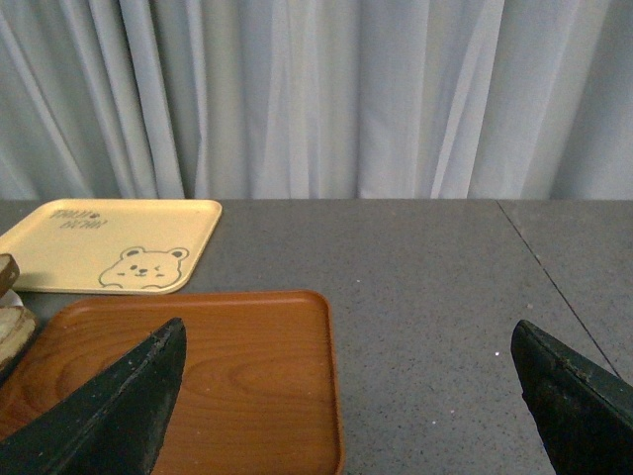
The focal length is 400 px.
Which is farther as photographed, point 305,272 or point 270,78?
point 270,78

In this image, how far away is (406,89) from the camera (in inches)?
21.54

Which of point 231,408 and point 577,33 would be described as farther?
point 577,33

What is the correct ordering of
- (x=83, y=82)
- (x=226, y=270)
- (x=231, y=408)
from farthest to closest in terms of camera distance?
(x=83, y=82) > (x=226, y=270) > (x=231, y=408)

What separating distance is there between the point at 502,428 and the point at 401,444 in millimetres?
90

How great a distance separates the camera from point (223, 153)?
2.148ft

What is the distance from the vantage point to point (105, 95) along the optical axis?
0.58 meters

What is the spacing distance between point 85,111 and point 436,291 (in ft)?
1.96

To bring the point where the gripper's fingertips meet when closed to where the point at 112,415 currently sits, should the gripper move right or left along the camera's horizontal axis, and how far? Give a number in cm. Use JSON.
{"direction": "left", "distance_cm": 4.4}

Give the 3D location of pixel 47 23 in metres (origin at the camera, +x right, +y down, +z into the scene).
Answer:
(-0.384, -0.313, 0.557)

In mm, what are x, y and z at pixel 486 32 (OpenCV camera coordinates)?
(216, -268, 499)

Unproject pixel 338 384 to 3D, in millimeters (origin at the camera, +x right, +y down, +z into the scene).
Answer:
(21, 134, 371)

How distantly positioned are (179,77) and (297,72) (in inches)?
7.00

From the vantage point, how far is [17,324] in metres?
0.37

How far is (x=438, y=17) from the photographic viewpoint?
0.50m

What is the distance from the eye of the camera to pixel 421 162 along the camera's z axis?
630 mm

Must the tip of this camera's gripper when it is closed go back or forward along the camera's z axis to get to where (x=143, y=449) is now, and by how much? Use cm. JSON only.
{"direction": "back", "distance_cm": 2.0}

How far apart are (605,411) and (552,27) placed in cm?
59.0

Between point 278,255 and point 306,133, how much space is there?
0.679 ft

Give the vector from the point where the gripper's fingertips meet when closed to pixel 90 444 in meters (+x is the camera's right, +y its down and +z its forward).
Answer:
(-0.045, 0.011, -0.036)

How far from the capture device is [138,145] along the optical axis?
24.83 inches

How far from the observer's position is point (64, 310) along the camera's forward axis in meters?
0.45

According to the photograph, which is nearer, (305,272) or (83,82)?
(305,272)

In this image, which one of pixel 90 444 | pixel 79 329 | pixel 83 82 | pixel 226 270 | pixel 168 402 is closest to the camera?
pixel 90 444

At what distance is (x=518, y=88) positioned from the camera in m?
0.55

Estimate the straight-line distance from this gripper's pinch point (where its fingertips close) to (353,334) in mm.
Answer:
333

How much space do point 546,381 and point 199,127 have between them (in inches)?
24.14
